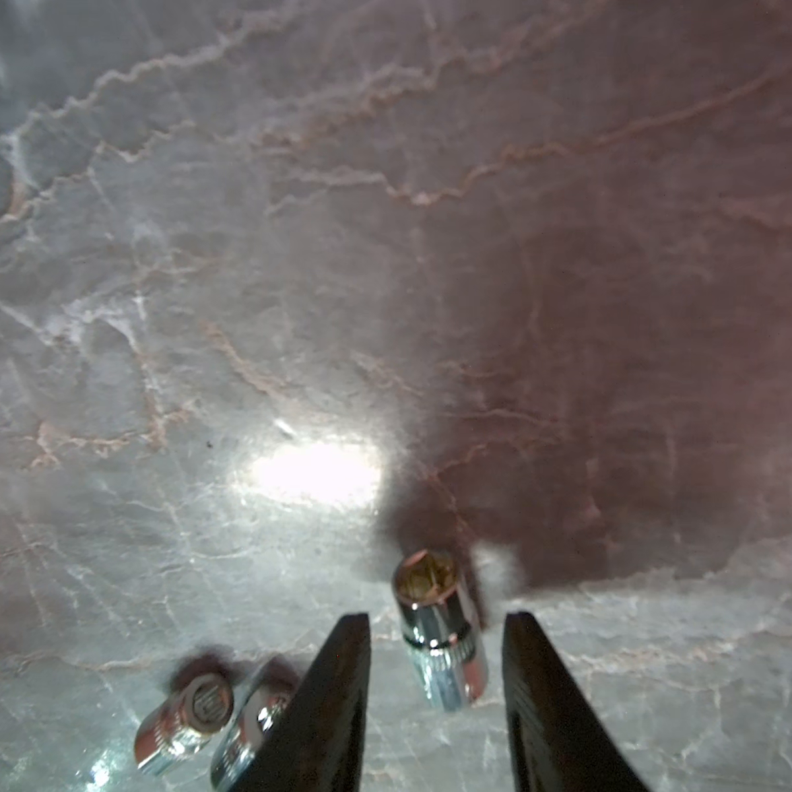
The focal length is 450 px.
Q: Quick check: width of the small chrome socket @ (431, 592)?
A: approximately 0.016 m
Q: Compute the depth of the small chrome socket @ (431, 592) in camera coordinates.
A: approximately 0.092 m
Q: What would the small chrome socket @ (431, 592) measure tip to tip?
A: approximately 0.033 m
